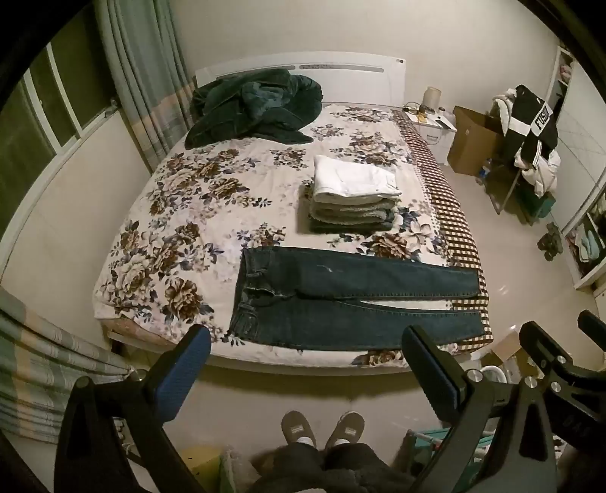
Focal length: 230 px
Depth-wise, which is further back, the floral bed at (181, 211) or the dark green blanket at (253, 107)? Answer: the dark green blanket
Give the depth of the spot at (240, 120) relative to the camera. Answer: 123.1 centimetres
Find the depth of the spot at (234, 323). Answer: 72.5 centimetres
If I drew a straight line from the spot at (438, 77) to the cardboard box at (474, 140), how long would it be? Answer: 64.9 centimetres
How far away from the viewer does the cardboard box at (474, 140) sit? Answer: 145.4 centimetres
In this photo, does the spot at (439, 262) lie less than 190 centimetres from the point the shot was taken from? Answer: yes
